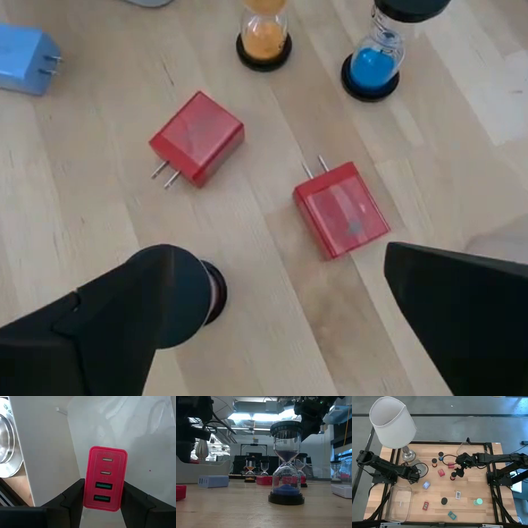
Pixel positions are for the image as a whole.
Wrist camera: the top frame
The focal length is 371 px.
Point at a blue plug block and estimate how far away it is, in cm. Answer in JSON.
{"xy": [1, 52], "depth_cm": 28.5}
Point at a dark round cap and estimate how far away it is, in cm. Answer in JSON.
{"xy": [194, 293], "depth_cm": 16.8}
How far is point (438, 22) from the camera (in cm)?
31.4
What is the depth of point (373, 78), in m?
0.284
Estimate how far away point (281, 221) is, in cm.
27.5
